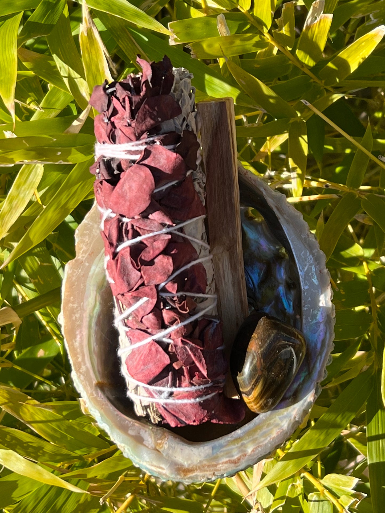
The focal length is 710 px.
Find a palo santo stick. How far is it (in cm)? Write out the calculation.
Pixel: (223, 213)
Endpoints: (215, 102), (227, 354)
Size in pixels = sqrt((227 - 215)^2 + (354 - 102)^2) = 252 px
True size: about 9.3 cm
Distance = focal length * true size / size in pixels = 710 * 9.3 / 252 = 26.2 cm
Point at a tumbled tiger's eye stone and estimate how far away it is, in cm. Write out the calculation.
Pixel: (266, 360)
Endpoints: (256, 412), (272, 318)
Size in pixels = sqrt((272 - 256)^2 + (412 - 318)^2) = 95 px
True size: about 3.4 cm
Distance = focal length * true size / size in pixels = 710 * 3.4 / 95 = 25.4 cm
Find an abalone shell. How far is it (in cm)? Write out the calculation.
Pixel: (210, 443)
Endpoints: (92, 413), (328, 274)
Size in pixels = sqrt((328 - 92)^2 + (413 - 274)^2) = 274 px
True size: about 10.1 cm
Distance = focal length * true size / size in pixels = 710 * 10.1 / 274 = 26.2 cm
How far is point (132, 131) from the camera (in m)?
0.228
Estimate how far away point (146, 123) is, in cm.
22.7
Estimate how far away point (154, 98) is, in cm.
22.7
